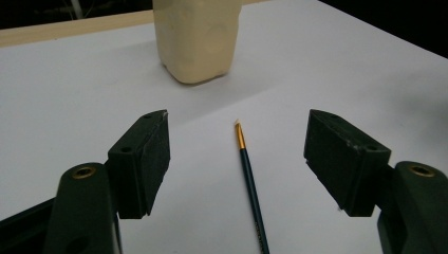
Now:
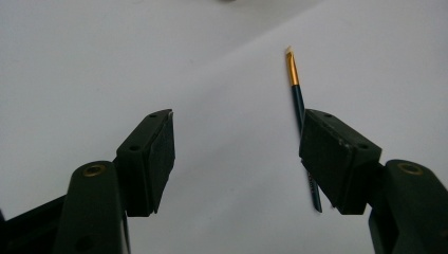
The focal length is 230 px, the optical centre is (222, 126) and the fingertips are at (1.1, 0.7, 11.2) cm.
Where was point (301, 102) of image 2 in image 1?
[248, 162]
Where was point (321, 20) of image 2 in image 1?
[264, 102]
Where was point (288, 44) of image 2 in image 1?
[237, 118]
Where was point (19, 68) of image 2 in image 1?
out of view
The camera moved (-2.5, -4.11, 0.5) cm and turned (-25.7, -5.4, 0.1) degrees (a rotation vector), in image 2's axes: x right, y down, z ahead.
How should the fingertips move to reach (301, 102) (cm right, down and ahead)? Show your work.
Same point in image 1: (248, 162)
Lens distortion: small
With the camera's turn undone = (248, 162) rotated by (25.7, 5.4, -0.1) degrees = (272, 56)
Disparity in y = 56 - 102 = -46 px
Pixels from centre = 56 - 126 = -70 px
Depth = (focal length × move down - pixels from centre × move ahead) / disparity = (230 × (-4.11) - (-70) × 0.5) / (-46) = (-945.3 - (-35)) / (-46) = -910.3 / (-46) = 19.8 cm
Right of the camera = (x - centre x) × depth / focal length = (301 - 222) × 19.8 / 230 = 6.8 cm
Down from the camera = (y - centre y) × depth / focal length = (102 - 126) × 19.8 / 230 = -2.1 cm
From the fingertips = (right, down, depth) - fingertips = (6.8, -2.1, 19.8) - (1.1, 0.7, 11.2) = (5.7, -2.8, 8.6) cm
Between the fingers? no
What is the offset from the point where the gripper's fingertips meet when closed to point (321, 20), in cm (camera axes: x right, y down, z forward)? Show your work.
Same point in image 1: (264, 102)
Lens distortion: small
With the camera's turn undone = (264, 102) rotated by (25.7, 5.4, -0.1) degrees = (296, -18)
Disparity in y = -18 - 20 = -38 px
Pixels from centre = -18 - 126 = -144 px
Depth = (focal length × move down - pixels from centre × move ahead) / disparity = (230 × (-4.11) - (-144) × 0.5) / (-38) = (-945.3 - (-72)) / (-38) = -873.3 / (-38) = 23.0 cm
Right of the camera = (x - centre x) × depth / focal length = (321 - 222) × 23.0 / 230 = 9.9 cm
Down from the camera = (y - centre y) × depth / focal length = (20 - 126) × 23.0 / 230 = -10.6 cm
From the fingertips = (right, down, depth) - fingertips = (9.9, -10.6, 23.0) - (1.1, 0.7, 11.2) = (8.8, -11.3, 11.8) cm
Between the fingers? no
